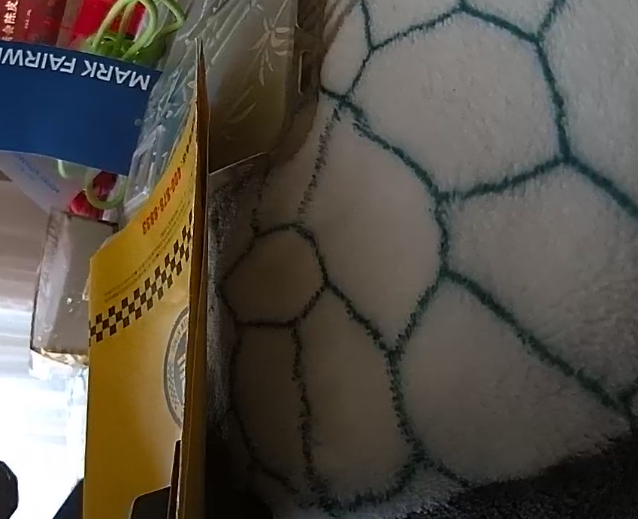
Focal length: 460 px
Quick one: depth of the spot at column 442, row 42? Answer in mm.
82 mm
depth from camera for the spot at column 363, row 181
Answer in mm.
96 mm
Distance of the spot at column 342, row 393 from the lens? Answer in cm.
8.8 cm
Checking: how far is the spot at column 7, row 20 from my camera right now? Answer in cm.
58.7 cm
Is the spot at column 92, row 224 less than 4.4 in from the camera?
nope
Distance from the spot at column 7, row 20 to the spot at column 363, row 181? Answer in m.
0.816 m
